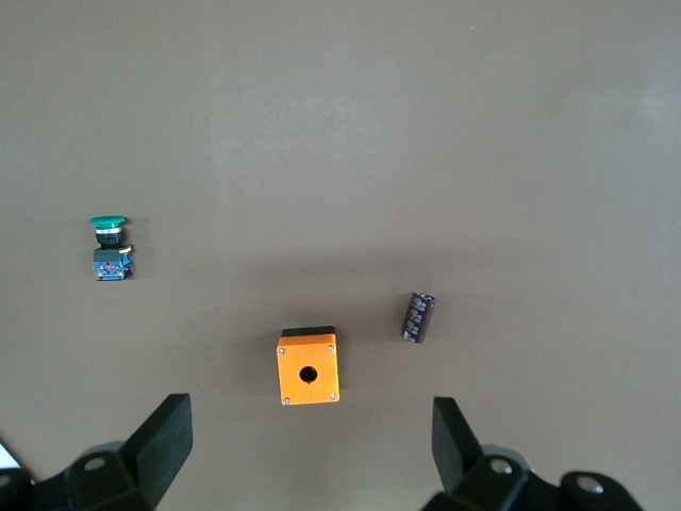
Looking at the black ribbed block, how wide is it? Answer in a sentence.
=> The width across the black ribbed block works out to 0.034 m.
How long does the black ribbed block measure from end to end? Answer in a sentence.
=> Measured end to end, the black ribbed block is approximately 0.066 m.
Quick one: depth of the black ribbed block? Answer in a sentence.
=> From the viewpoint of this photo, the black ribbed block is 0.539 m away.
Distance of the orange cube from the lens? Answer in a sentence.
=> The estimated depth of the orange cube from the camera is 0.523 m.
